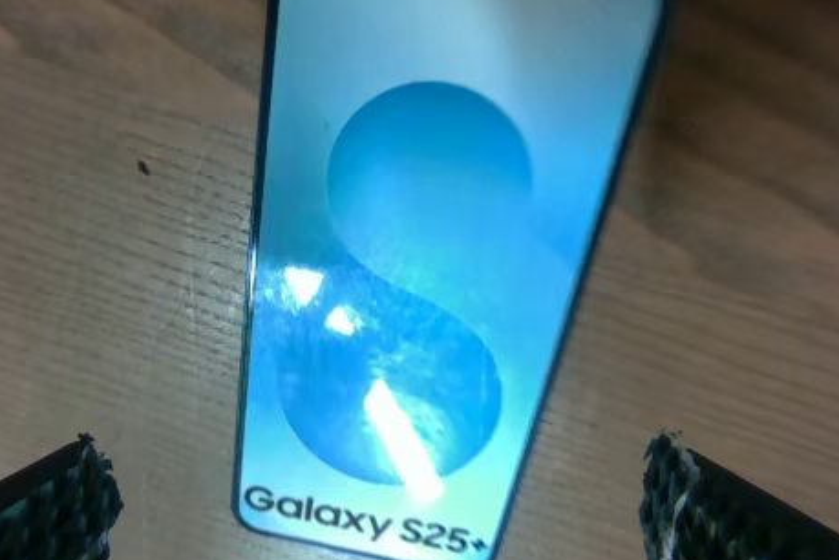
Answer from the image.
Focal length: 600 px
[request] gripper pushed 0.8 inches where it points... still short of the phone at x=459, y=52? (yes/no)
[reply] yes
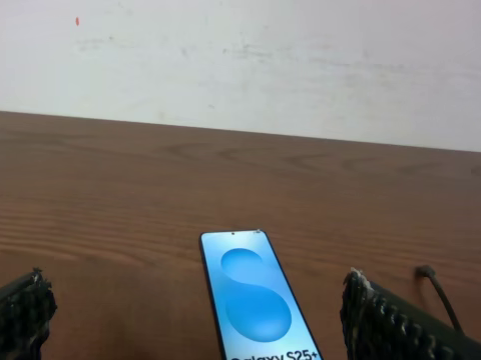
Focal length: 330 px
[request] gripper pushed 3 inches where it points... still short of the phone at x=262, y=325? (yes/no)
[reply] yes
